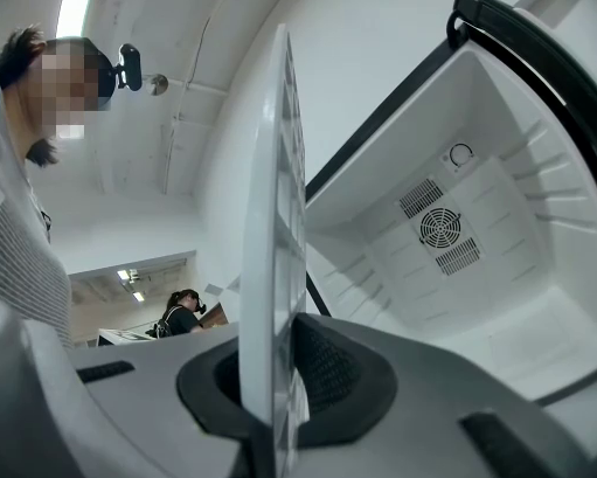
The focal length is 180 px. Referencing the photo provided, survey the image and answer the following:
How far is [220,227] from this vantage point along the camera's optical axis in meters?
1.99

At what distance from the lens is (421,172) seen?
0.32m

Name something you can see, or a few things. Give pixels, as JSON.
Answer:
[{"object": "shelf", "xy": [270, 237]}]

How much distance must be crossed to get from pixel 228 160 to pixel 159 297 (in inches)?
194.75

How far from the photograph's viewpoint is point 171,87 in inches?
47.91

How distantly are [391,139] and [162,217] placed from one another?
2.90m

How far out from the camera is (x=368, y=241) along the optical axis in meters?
0.42

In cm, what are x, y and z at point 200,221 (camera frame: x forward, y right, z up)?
(248.9, -151.1, 26.1)

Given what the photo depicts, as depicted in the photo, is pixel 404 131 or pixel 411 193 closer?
pixel 404 131

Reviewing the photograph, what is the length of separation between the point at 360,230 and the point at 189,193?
302.0cm

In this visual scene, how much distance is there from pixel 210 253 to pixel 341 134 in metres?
2.27

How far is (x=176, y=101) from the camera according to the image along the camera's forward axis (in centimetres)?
137.2

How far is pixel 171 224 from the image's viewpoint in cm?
222.9

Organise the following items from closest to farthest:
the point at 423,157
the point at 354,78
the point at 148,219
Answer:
the point at 423,157 → the point at 354,78 → the point at 148,219

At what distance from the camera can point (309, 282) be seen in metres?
0.30

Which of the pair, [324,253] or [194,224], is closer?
[324,253]

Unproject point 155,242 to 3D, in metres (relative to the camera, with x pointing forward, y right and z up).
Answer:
(2.001, -1.934, -0.068)

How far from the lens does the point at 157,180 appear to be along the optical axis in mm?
2187
